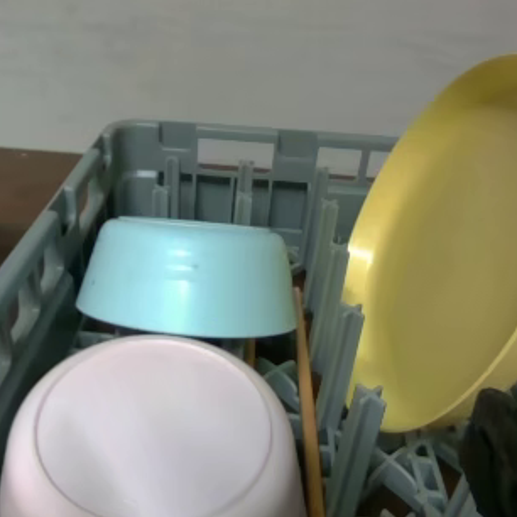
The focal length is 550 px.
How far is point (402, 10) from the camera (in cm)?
52.0
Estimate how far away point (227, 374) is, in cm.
20.8
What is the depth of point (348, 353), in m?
0.264
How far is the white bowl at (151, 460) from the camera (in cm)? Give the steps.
Physical size ≈ 9.5 cm
Edge pixels: (9, 441), (293, 441)
Size in the image = 293 - 9 = 284 px
Distance from the camera = focal length * physical size / size in the image = 550 * 9.5 / 284 = 18.4 cm
